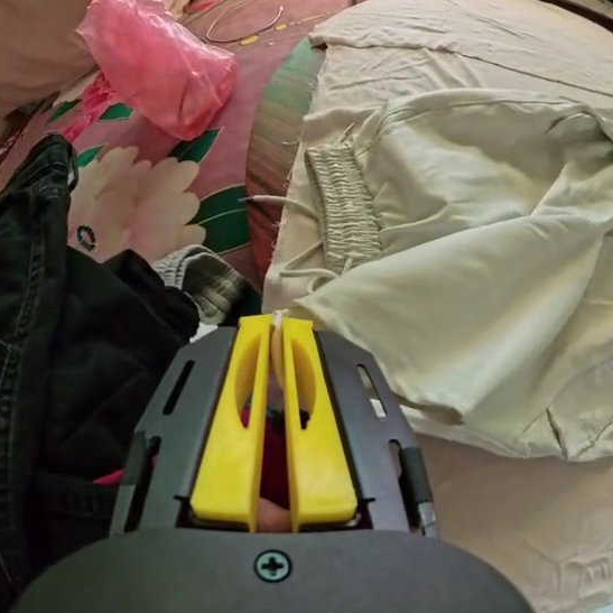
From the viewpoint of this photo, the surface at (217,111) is 60.6 centimetres away.
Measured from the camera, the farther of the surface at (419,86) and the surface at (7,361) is the surface at (419,86).
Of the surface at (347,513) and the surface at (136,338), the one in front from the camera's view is the surface at (347,513).
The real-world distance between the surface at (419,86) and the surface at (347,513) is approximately 54.9 centimetres.
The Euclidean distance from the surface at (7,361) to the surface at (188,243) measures 40.7 centimetres.
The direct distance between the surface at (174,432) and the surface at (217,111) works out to 72.5 centimetres.
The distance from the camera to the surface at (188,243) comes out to 50.5 centimetres.
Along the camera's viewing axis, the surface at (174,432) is 7.1 centimetres out.
